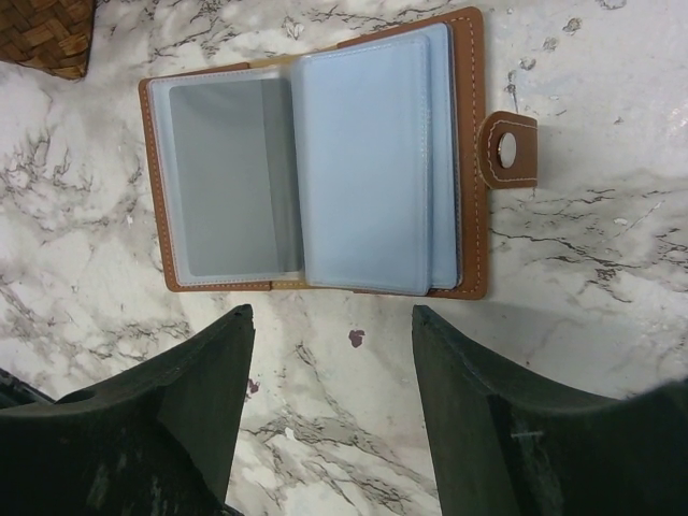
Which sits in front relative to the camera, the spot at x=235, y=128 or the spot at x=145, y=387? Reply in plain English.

The spot at x=145, y=387 is in front.

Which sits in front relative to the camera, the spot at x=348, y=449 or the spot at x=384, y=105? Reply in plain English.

The spot at x=384, y=105 is in front.

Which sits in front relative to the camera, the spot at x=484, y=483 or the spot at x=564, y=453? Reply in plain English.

The spot at x=564, y=453 is in front.

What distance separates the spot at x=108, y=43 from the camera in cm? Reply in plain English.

24.9cm, roughly.

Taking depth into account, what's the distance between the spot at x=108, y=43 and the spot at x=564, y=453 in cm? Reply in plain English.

My estimate is 30.3cm.

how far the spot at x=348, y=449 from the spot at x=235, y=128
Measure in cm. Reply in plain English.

roughly 16.3cm

